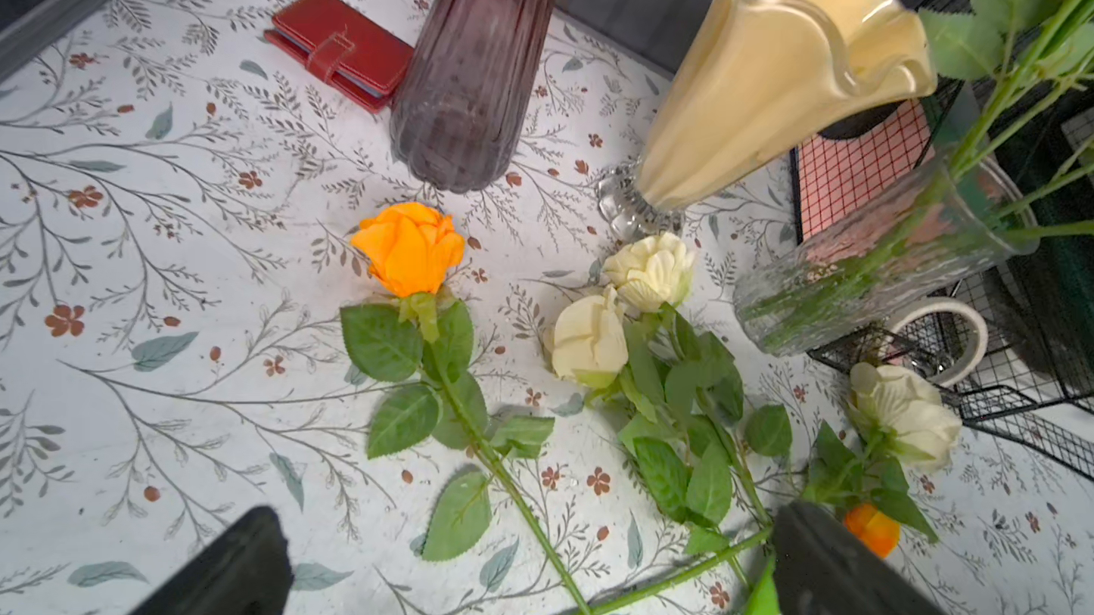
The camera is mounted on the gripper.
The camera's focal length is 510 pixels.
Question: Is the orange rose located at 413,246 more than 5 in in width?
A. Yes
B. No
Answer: B

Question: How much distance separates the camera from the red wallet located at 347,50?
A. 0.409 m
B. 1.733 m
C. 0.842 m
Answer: A

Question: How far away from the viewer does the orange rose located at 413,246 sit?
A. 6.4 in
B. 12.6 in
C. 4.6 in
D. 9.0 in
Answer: B

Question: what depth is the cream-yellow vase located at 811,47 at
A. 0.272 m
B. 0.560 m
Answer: A

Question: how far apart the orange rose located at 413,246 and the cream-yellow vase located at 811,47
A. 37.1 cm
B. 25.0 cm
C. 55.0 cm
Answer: B

